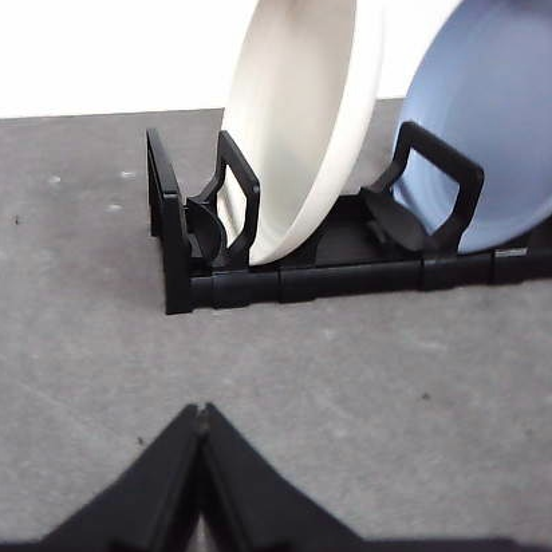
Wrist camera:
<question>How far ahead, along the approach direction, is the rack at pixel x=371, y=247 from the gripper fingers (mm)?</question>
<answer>About 310 mm, forward only.</answer>
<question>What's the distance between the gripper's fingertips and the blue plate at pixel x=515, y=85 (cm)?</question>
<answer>Estimated at 38.7 cm.</answer>
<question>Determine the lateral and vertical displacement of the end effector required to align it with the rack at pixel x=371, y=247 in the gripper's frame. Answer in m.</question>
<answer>It's 0.121 m right and 0.044 m down.</answer>
